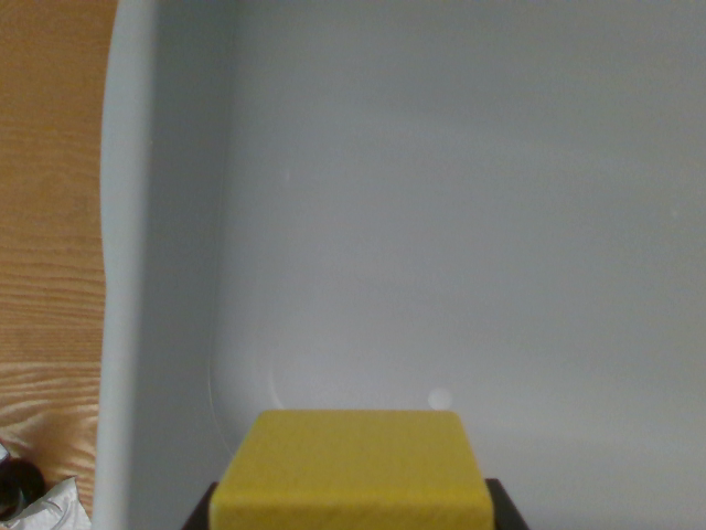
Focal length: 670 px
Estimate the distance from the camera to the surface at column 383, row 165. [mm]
416 millimeters
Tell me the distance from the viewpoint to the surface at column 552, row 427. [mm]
427 millimeters
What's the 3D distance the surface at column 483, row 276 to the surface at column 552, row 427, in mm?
105 millimeters
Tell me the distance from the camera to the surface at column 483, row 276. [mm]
420 millimeters
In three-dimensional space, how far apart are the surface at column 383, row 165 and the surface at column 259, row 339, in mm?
136 millimeters
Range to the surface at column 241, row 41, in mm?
409 millimeters
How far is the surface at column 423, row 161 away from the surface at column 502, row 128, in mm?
51 millimeters
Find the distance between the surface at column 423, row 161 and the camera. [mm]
414 millimeters
